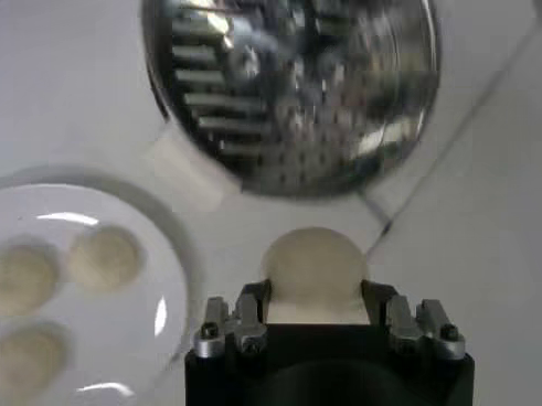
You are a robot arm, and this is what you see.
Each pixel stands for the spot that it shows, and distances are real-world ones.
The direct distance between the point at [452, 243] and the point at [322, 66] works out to 435 millimeters.
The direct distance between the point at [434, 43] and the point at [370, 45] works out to 67 millimeters.
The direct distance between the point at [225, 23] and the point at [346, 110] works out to 155 millimeters.
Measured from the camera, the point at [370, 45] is 391 millimeters away.
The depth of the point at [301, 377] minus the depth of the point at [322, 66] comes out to -270 millimeters.
